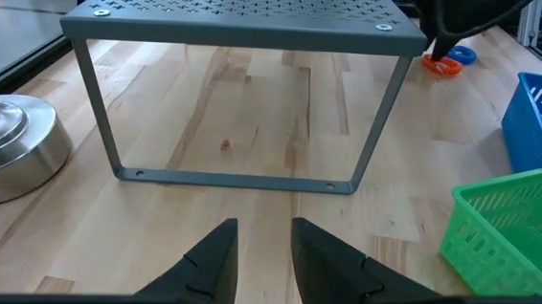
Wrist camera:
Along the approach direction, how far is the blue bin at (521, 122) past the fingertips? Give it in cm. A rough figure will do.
roughly 20 cm

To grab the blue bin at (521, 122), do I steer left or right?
right

